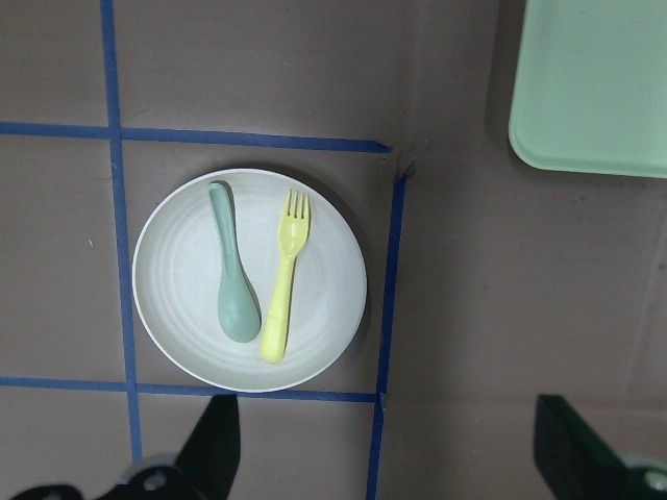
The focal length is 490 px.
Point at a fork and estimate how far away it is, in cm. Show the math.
Position in the image: (295, 221)
Edges: (272, 362), (300, 192)
Apparent size = √((300 - 272)² + (362 - 192)²) = 172 px
Real size ≈ 15.9 cm
Depth = focal length · real size / apparent size = 490 · 15.9 / 172 = 45.3 cm
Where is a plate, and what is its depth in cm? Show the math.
Position in the image: (177, 265)
Edges: (132, 280), (365, 280)
Apparent size = 365 - 132 = 233 px
Real size ≈ 20.2 cm
Depth = focal length · real size / apparent size = 490 · 20.2 / 233 = 42.5 cm
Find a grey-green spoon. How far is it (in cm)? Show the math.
Position in the image: (240, 317)
Edges: (208, 185), (245, 340)
Apparent size = √((245 - 208)² + (340 - 185)²) = 159 px
Real size ≈ 14.6 cm
Depth = focal length · real size / apparent size = 490 · 14.6 / 159 = 45.0 cm
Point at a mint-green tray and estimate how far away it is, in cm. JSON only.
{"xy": [589, 104], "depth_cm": 40.6}
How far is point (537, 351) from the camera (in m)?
0.47
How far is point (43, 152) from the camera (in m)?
0.41
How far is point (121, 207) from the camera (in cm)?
42.5
